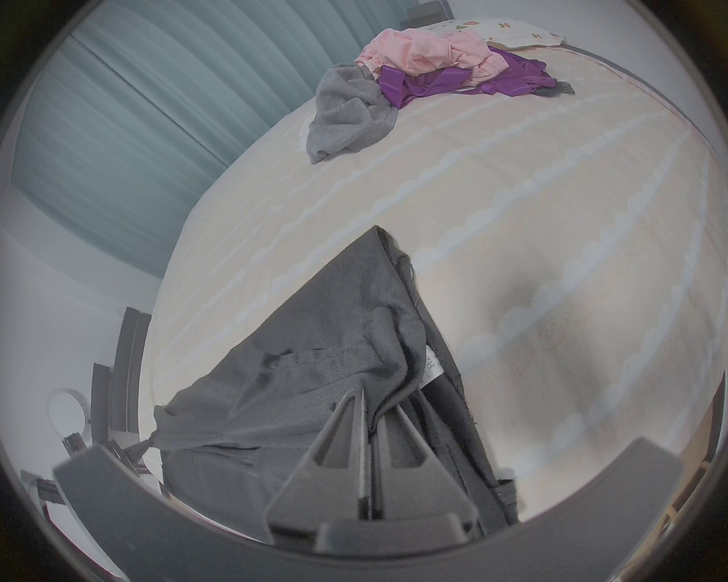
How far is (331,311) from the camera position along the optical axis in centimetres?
15.6

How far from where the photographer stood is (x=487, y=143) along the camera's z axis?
159 millimetres

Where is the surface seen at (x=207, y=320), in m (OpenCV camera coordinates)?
(-0.262, 0.049, 0.276)

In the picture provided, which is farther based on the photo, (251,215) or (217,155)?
(217,155)

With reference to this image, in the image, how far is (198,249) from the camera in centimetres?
46.2

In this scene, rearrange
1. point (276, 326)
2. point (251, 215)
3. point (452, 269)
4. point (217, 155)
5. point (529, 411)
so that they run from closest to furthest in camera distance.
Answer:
point (529, 411), point (452, 269), point (276, 326), point (251, 215), point (217, 155)

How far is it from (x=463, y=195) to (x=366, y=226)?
9.5cm

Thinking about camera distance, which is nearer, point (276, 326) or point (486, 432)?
point (486, 432)

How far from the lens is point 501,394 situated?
94 millimetres

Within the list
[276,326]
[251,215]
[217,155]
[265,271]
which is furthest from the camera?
[217,155]

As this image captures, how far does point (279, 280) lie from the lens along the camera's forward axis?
0.712 feet

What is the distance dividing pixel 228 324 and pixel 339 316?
0.192 meters

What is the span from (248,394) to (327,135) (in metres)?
0.363

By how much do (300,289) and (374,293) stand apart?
0.075 m

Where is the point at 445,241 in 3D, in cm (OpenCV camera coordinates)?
(6.4, -3.9, 14.5)

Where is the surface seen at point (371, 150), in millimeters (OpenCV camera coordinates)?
(11, -196, 239)

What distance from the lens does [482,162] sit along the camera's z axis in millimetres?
154

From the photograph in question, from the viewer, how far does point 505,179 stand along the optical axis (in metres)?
0.138

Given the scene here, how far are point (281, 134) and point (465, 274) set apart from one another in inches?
31.35

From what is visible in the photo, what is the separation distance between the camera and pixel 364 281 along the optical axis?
0.150 m

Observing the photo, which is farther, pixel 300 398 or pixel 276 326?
pixel 276 326

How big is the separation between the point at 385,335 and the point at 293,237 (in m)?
0.181

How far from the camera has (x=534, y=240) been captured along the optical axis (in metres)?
0.113
